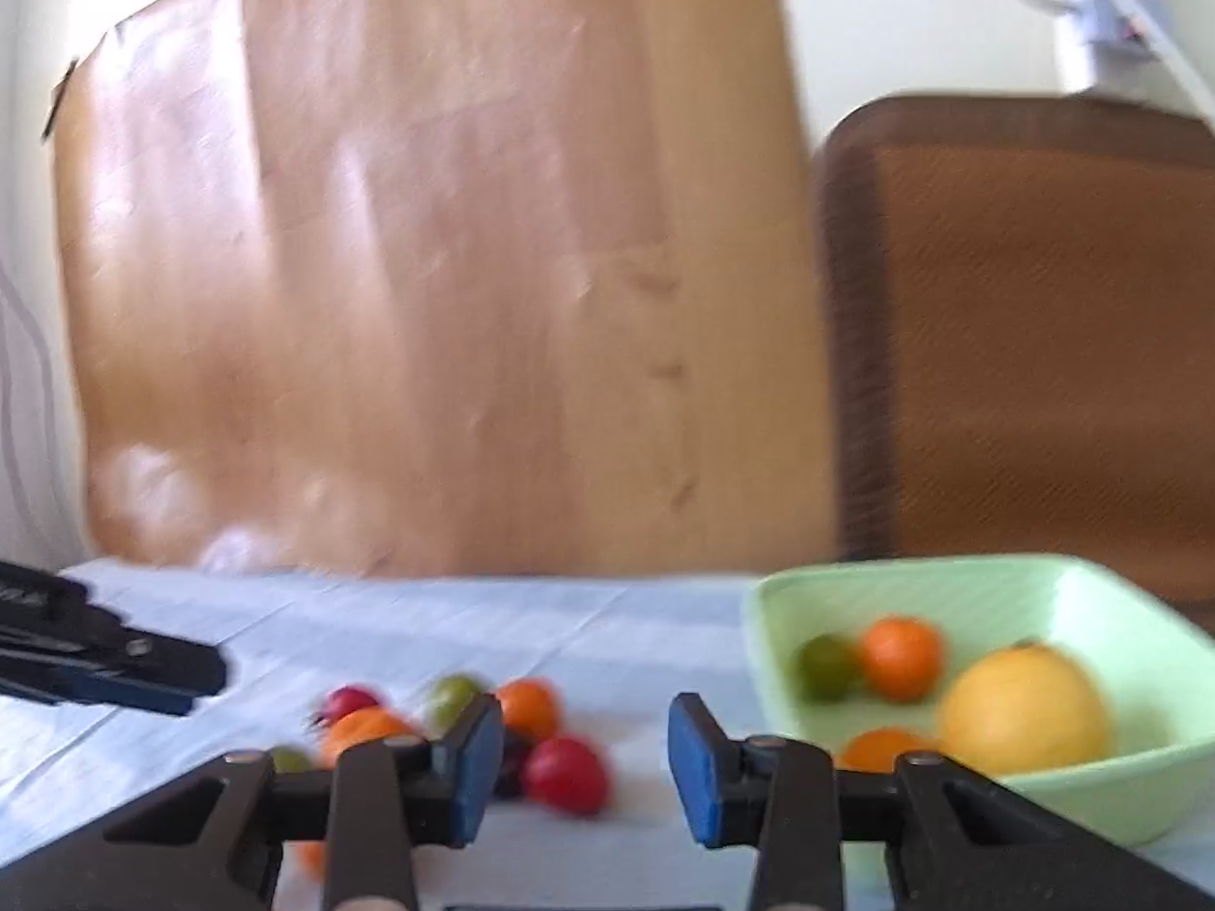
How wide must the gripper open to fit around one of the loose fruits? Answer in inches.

about 1.3 in

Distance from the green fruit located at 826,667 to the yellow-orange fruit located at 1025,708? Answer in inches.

about 4.4 in

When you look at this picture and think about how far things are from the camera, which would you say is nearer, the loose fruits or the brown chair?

the loose fruits

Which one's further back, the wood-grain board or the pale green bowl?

the wood-grain board

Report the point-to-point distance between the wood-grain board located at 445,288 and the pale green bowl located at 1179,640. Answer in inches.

about 19.0 in

